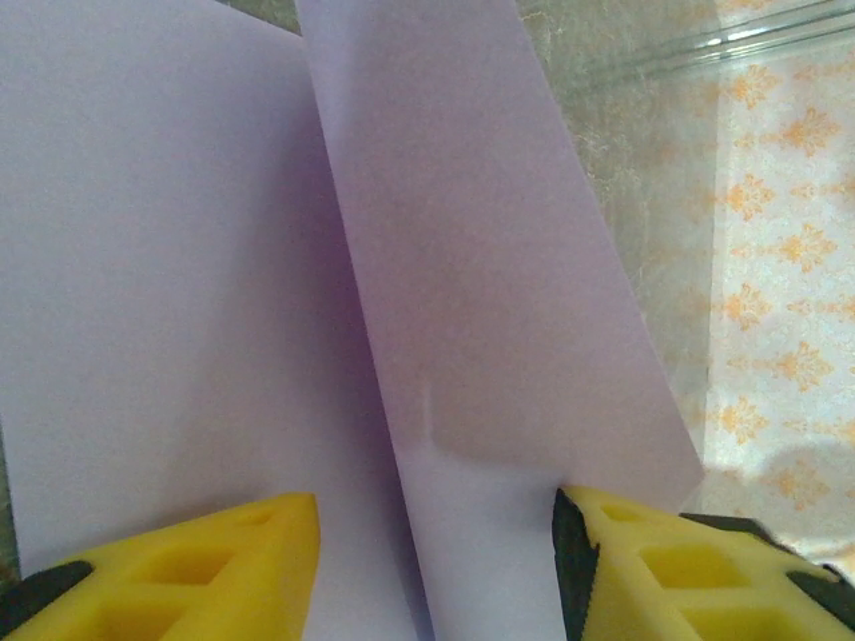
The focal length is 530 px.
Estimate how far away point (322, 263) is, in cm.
11.1
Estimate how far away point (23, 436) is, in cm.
6.8
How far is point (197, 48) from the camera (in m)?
0.086
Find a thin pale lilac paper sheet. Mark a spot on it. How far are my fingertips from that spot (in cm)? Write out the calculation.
Where the fingertips would meet: at (427, 516), depth ≈ 9.4 cm
Thin pale lilac paper sheet: at (524, 386), depth ≈ 10.2 cm
Forward = object depth − fingertip depth = 10.2 − 9.4 = 0.8 cm
Right of the fingertips ≈ 1.9 cm
Down from the fingertips ≈ -2.2 cm
Distance = √(forward² + right² + down²) = √(0.8² + 1.9² + (-2.2)²) = 3.0 cm
